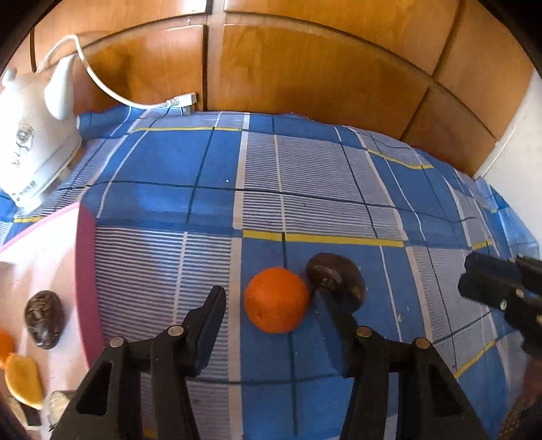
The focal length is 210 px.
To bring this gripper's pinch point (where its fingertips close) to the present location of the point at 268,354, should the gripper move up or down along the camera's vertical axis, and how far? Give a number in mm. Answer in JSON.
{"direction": "down", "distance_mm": 41}

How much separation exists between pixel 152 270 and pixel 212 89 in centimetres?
28.7

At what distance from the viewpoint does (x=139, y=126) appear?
228mm

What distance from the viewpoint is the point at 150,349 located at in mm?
64

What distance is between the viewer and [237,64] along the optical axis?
0.228 meters

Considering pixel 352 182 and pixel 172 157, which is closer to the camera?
pixel 172 157

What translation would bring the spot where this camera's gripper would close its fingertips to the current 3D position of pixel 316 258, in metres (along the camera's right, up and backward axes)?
(0.031, 0.020, -0.002)

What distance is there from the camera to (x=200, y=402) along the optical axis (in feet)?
0.302

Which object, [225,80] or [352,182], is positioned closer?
[352,182]

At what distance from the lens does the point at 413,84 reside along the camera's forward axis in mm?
231

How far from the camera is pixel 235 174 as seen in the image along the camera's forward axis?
197mm

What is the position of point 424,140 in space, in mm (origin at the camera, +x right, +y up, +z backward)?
(347, 213, -334)

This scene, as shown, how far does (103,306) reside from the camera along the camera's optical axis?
10.8cm

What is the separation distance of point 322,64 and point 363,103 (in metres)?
0.104

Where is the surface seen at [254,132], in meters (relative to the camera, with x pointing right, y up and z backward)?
(-0.019, 0.133, -0.243)

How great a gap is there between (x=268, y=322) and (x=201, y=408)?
0.073 meters

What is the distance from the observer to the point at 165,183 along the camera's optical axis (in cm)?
17.5

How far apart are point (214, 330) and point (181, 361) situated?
28 mm

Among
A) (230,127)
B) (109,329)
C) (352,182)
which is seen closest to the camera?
(109,329)

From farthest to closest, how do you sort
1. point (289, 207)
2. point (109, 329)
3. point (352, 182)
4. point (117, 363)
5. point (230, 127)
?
point (230, 127), point (352, 182), point (289, 207), point (109, 329), point (117, 363)

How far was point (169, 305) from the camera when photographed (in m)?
0.123

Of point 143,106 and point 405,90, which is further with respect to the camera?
point 405,90

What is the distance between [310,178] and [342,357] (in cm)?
18.3

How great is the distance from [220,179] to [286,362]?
0.539ft

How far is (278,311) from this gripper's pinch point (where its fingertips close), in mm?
25

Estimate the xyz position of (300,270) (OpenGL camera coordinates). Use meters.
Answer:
(0.023, -0.026, -0.155)

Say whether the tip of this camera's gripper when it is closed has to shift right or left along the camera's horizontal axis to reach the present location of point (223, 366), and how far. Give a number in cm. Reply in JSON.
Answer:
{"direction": "left", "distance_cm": 2.8}
